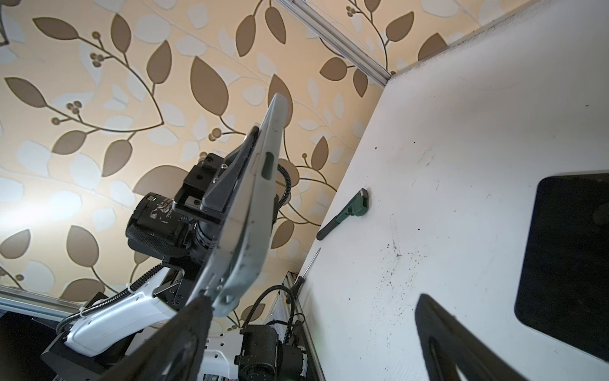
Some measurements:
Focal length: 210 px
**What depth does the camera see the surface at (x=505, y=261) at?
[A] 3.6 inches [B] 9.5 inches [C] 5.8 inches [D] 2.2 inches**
B

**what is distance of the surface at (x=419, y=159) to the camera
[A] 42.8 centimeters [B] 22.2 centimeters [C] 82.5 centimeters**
A

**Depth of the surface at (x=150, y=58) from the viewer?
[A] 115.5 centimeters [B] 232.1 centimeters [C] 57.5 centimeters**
C

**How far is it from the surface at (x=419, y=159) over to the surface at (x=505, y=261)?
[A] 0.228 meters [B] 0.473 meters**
A

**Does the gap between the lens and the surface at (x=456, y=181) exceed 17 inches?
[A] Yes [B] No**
B

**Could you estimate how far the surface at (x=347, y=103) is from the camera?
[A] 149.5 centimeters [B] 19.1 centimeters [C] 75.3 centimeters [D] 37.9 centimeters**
C

